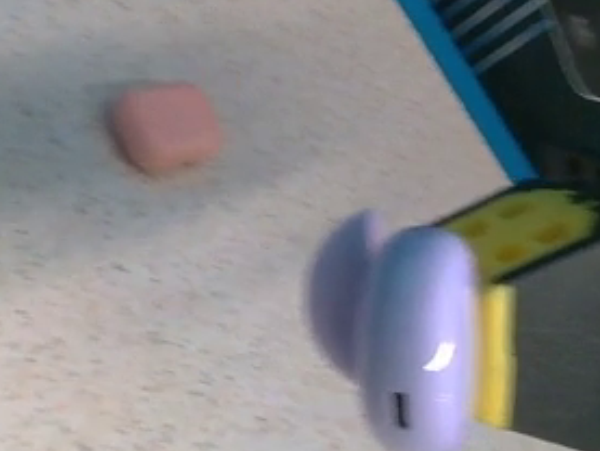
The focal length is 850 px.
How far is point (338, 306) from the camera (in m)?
0.183
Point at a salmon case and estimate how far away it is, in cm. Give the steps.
Pixel: (167, 129)
Opposite edges: (149, 86), (178, 172)
Apparent span = √((178 - 149)² + (172 - 86)²) = 91 px
Physical span ≈ 4.6 cm
Depth = focal length · physical span / apparent span = 850 · 4.6 / 91 = 43.0 cm
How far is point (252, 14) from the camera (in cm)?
55.4
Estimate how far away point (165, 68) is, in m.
0.476
